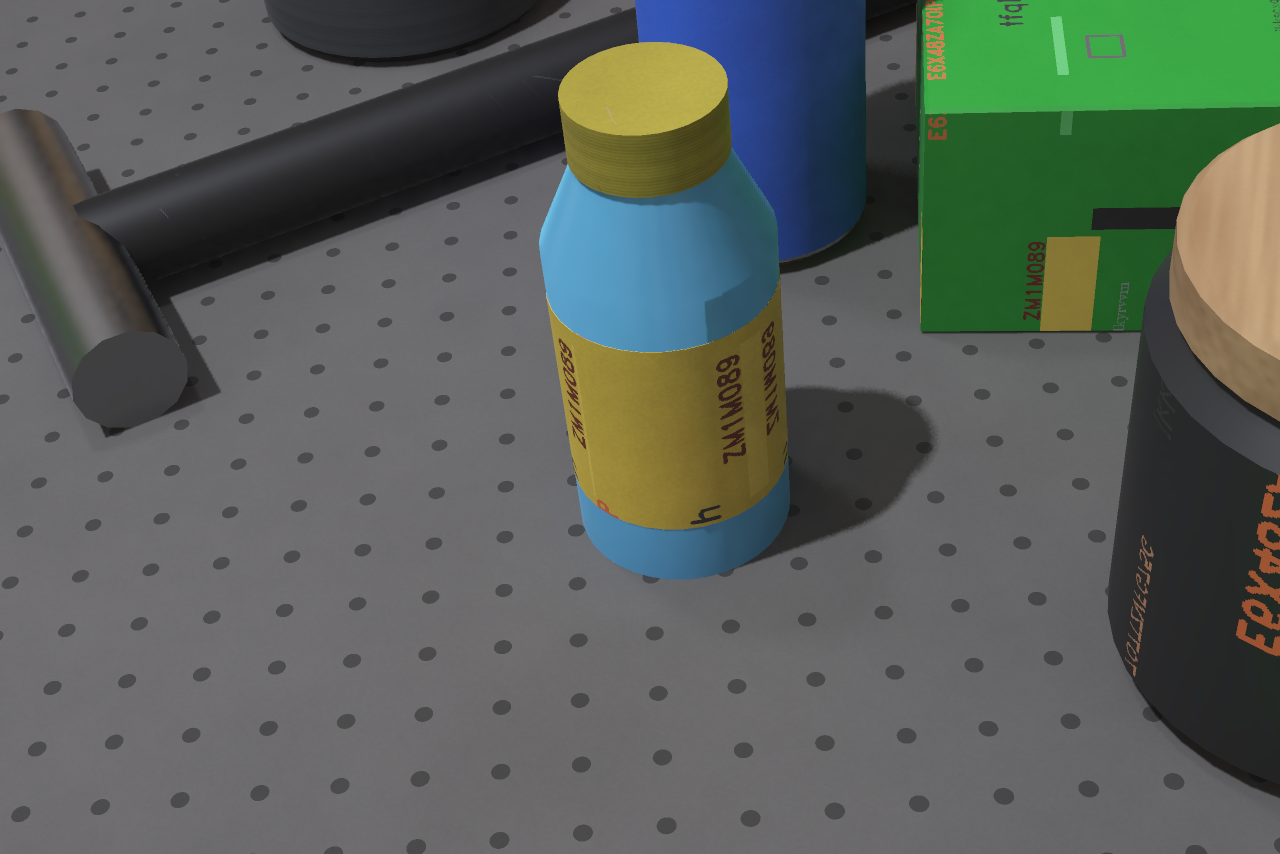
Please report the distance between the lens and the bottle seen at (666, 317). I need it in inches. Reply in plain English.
As far as I can tell, the bottle seen at (666, 317) is 12.8 inches from the camera.
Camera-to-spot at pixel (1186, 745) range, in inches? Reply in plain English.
In camera coordinates, the spot at pixel (1186, 745) has a depth of 13.1 inches.
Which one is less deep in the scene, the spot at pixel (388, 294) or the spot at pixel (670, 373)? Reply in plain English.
Between the spot at pixel (388, 294) and the spot at pixel (670, 373), the one more in the foreground is the spot at pixel (670, 373).
